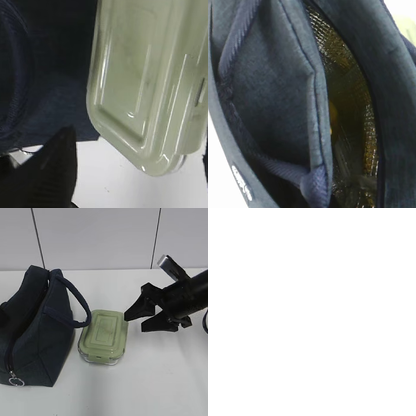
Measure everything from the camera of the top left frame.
how much the gripper must go left-right, up-down and front-back for touching the box near [150, 51] in cm?
Right: 0.7 cm; up: 1.5 cm; forward: 7.5 cm

